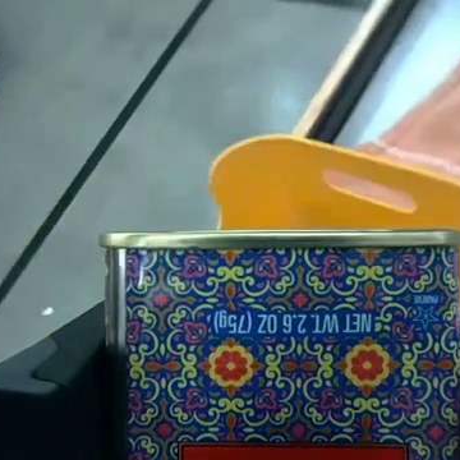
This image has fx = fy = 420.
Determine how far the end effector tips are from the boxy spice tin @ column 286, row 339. I estimate 42 mm.
